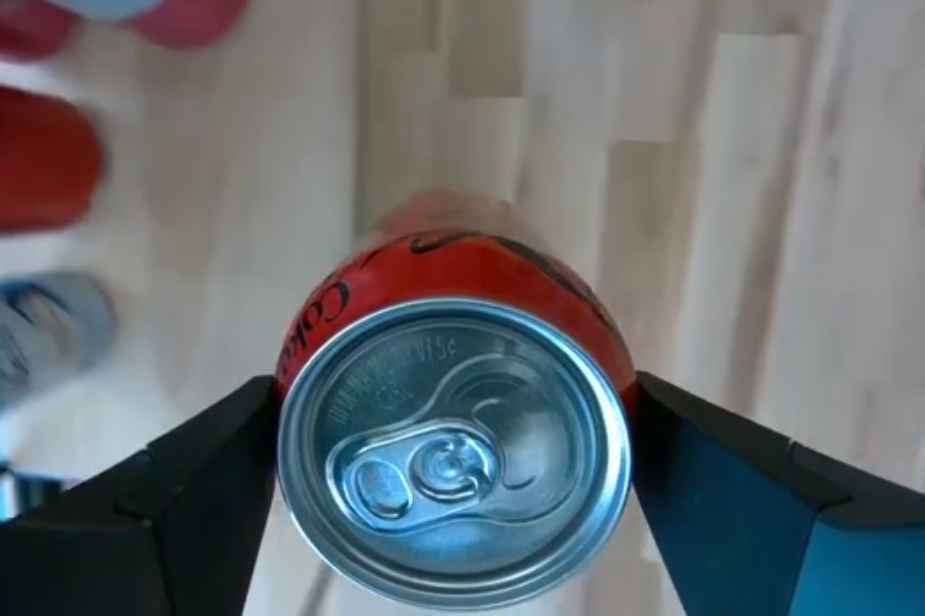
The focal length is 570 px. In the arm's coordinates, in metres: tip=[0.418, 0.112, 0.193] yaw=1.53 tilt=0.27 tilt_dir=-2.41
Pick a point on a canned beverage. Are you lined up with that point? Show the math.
Canned beverage: pixel (455, 366)
Where the gripper would land: (451, 404)
Error right in the picture ≈ 0.002 m
Error up in the picture ≈ 0.014 m
Picture right, in the arm's axes = (cos(yaw), sin(yaw)) = (cos(1.53), sin(1.53)) = (0.041, 0.999)
Picture up, in the arm's axes = (-sin(yaw), cos(yaw)) = (-0.999, 0.041)
Move = error right × picture right + error up × picture up = 0.002 × (0.041, 0.999) + 0.014 × (-0.999, 0.041) = (-0.014, 0.003) m
Target = tip + move = (0.418, 0.112) + (-0.014, 0.003) = (0.404, 0.115) m
Distance to move = √((-0.014)² + 0.003²) = 0.014 m
Lined up (within 0.02 m)? 0.014 < 0.02, so yes
